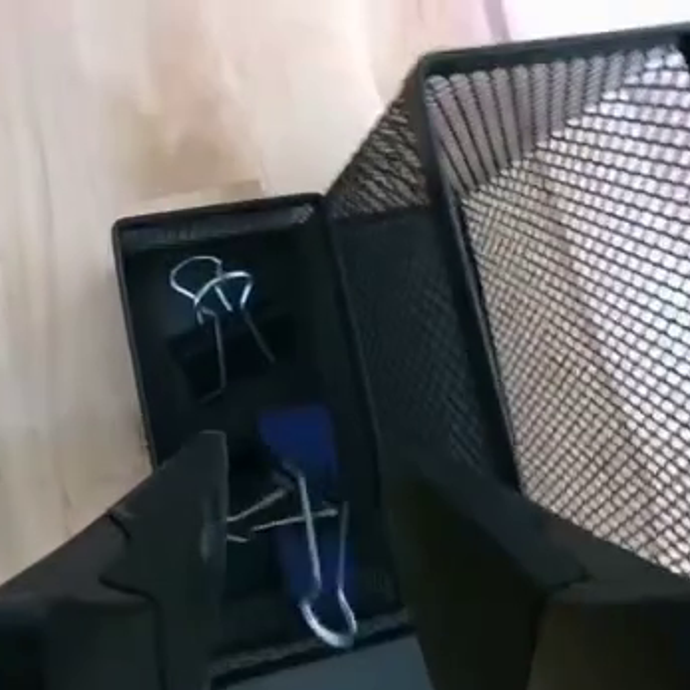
Relative to the jaws, the side-to-side position of the black binder clip at (217,323) is 2.2 cm to the left.
In the end effector frame, the vertical misalignment between the approach axis and the blue binder clip at (299,521) is 5.2 cm down.
The along-axis distance from the fingertips to the blue binder clip at (299,521) works out to 5.9 cm.
Looking down the gripper's axis, the fingertips are behind the black binder clip at (217,323) by 8.2 cm.
